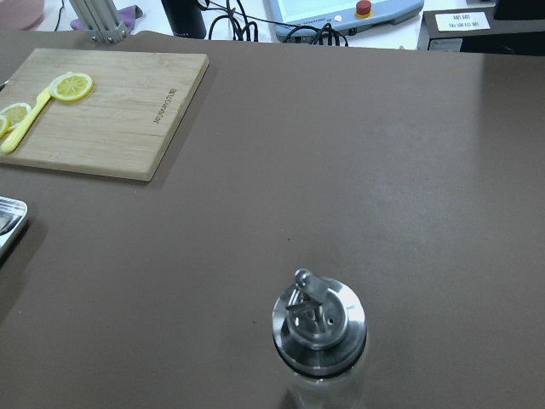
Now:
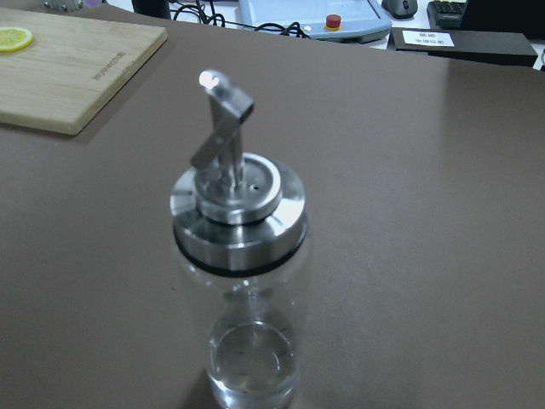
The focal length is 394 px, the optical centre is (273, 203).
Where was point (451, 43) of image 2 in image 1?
[487, 25]
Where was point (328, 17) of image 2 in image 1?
[358, 4]
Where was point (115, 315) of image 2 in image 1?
[214, 347]
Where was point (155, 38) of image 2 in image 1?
[199, 68]
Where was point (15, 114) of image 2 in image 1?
[97, 167]
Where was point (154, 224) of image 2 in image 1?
[230, 263]
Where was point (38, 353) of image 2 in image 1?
[163, 381]
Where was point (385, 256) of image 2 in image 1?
[427, 280]
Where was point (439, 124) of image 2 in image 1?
[475, 136]
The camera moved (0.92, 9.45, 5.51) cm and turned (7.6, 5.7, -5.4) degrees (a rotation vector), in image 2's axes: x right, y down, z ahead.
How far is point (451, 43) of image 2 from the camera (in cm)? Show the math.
Same point in image 1: (487, 25)
Lens distortion: small
Corrected for the turn = (487, 25) rotated by (-7.6, -5.7, 5.4) degrees = (442, 108)
Disparity in y = 108 - 43 = 65 px
Pixels from centre = 108 - 203 = -95 px
Depth = (focal length * move down - pixels from centre * move ahead) / disparity = (394 * 9.45 - (-95) * 5.51) / 65 = (3723.3 - (-523.45)) / 65 = 4246.75 / 65 = 65.3 cm
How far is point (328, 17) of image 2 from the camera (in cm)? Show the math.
Same point in image 1: (358, 4)
Lens distortion: small
Corrected for the turn = (358, 4) rotated by (-7.6, -5.7, 5.4) degrees = (329, 75)
Disparity in y = 75 - 17 = 58 px
Pixels from centre = 75 - 203 = -128 px
Depth = (focal length * move down - pixels from centre * move ahead) / disparity = (394 * 9.45 - (-128) * 5.51) / 58 = (3723.3 - (-705.28)) / 58 = 4428.58 / 58 = 76.4 cm
